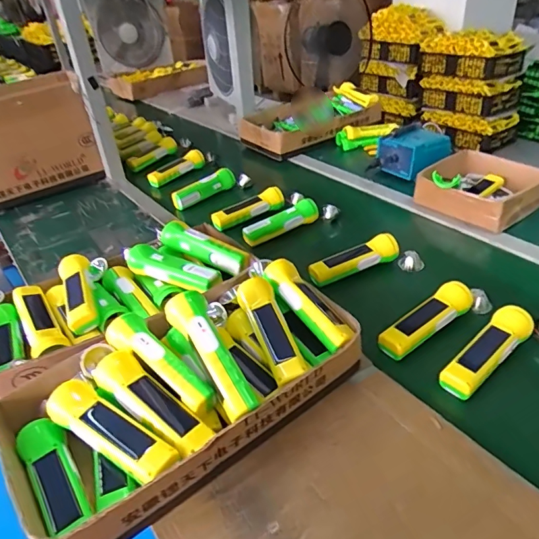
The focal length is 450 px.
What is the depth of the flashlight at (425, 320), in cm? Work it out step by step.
Endpoints: (382, 351), (469, 288)
Real span ≈ 15.9 cm
Span in pixels = √((469 - 382)² + (351 - 288)²) = 107 px
Depth = focal length · real span / span in pixels = 450 · 15.9 / 107 = 66.9 cm
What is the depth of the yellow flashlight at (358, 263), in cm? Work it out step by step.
Endpoints: (311, 280), (398, 242)
Real span ≈ 16.8 cm
Span in pixels = √((398 - 311)² + (280 - 242)²) = 95 px
Depth = focal length · real span / span in pixels = 450 · 16.8 / 95 = 79.6 cm
